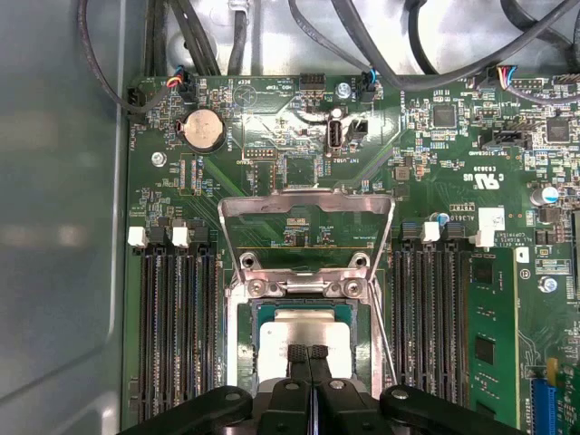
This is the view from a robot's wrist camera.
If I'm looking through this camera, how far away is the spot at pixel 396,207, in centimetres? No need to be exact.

Roughly 18 centimetres.

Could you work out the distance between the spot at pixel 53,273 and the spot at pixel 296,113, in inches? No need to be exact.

Roughly 5 inches.

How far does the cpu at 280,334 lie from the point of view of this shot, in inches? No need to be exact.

Roughly 7 inches.

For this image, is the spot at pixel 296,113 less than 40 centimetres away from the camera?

Yes.

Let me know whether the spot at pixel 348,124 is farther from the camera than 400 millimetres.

No.

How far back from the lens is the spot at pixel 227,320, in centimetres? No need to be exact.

Roughly 18 centimetres.

